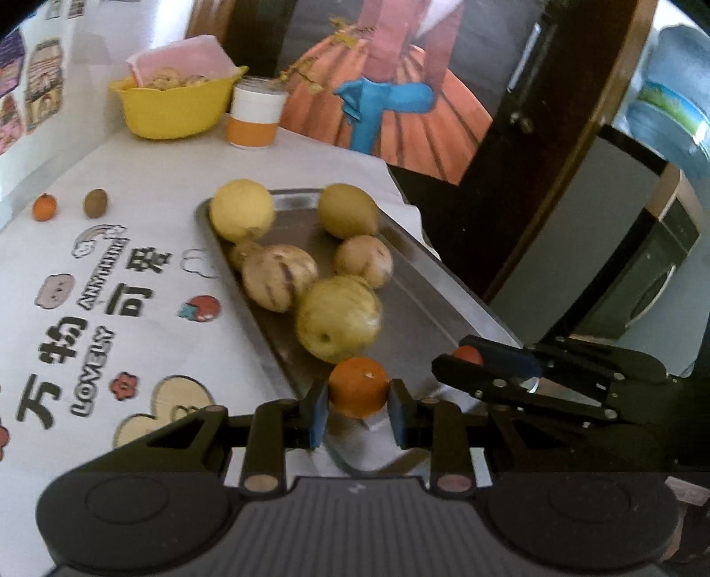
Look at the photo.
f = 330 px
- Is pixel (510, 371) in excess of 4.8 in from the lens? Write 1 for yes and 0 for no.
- 1
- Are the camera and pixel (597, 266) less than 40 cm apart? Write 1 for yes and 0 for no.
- 0
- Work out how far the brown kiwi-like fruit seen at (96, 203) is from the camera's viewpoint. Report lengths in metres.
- 0.224 m.
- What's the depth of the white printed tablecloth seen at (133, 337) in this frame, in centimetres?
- 17.4 cm.
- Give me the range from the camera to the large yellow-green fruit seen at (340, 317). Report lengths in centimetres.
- 18.2 cm.
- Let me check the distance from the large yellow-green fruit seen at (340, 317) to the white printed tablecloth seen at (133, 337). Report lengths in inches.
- 5.3 in.
